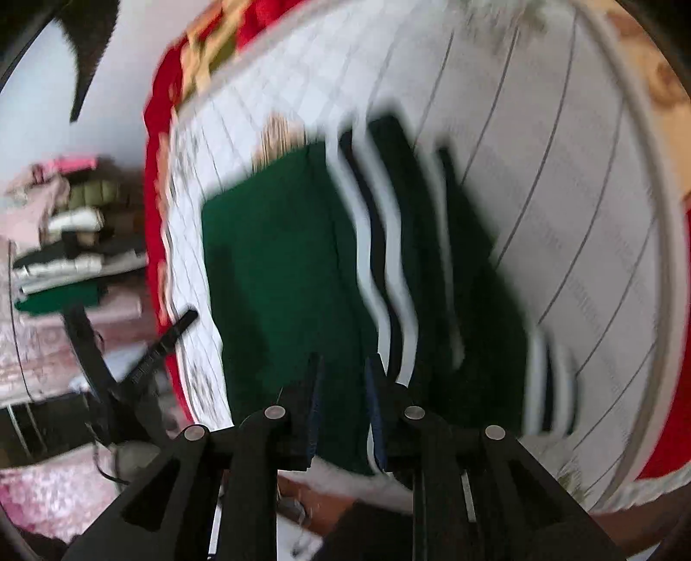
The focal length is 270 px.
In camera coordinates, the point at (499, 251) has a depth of 22.0 cm.
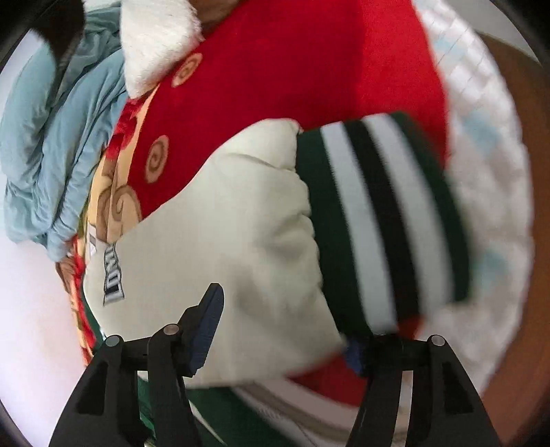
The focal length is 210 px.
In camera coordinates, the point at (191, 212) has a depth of 15.8 cm.
